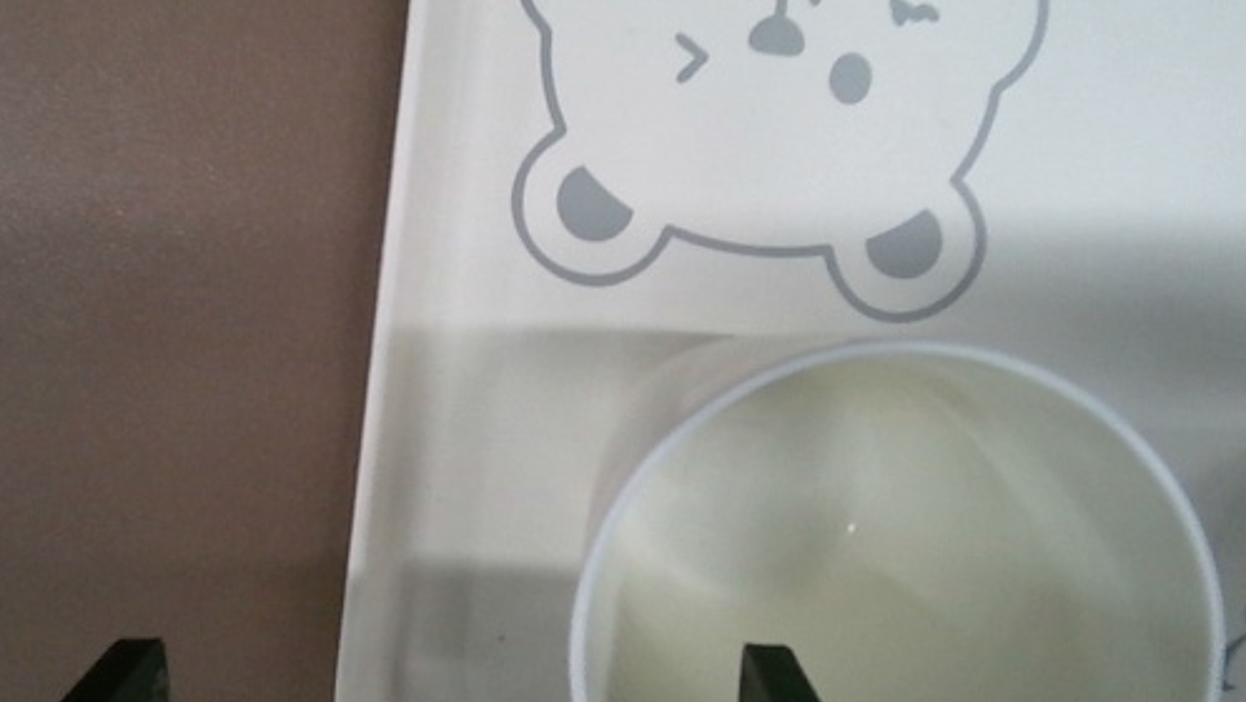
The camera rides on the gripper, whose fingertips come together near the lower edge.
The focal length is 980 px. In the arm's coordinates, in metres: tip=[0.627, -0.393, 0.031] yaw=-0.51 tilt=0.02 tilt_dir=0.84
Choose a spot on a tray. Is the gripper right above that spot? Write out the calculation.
Tray: pixel (816, 36)
Spot straight below the gripper: (463, 621)
Gap right in the picture ≈ 0.072 m
Gap up in the picture ≈ 0.116 m
Picture right, in the arm's axes = (cos(yaw), sin(yaw)) = (cos(-0.51), sin(-0.51)) = (0.873, -0.488)
Picture up, in the arm's axes = (-sin(yaw), cos(yaw)) = (0.488, 0.873)
Move = gap right * picture right + gap up * picture up = 0.072 * (0.873, -0.488) + 0.116 * (0.488, 0.873) = (0.119, 0.066) m
Goal = tip + move = (0.627, -0.393) + (0.119, 0.066) = (0.746, -0.327) m
Length of the move = sqrt(0.119^2 + 0.066^2) = 0.136 m
Lined up (within 0.02 m)? 0.136 >= 0.02, so no
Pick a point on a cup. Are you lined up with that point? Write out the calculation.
Cup: pixel (976, 557)
Spot straight below the gripper: (463, 621)
Gap right in the picture ≈ 0.094 m
Gap up in the picture ≈ 0.019 m
Picture right, in the arm's axes = (cos(yaw), sin(yaw)) = (cos(-0.51), sin(-0.51)) = (0.873, -0.488)
Picture up, in the arm's axes = (-sin(yaw), cos(yaw)) = (0.488, 0.873)
Move = gap right * picture right + gap up * picture up = 0.094 * (0.873, -0.488) + 0.019 * (0.488, 0.873) = (0.091, -0.029) m
Goal = tip + move = (0.627, -0.393) + (0.091, -0.029) = (0.718, -0.422) m
Length of the move = sqrt(0.091^2 + (-0.029)^2) = 0.096 m
Lined up (within 0.02 m)? 0.096 >= 0.02, so no
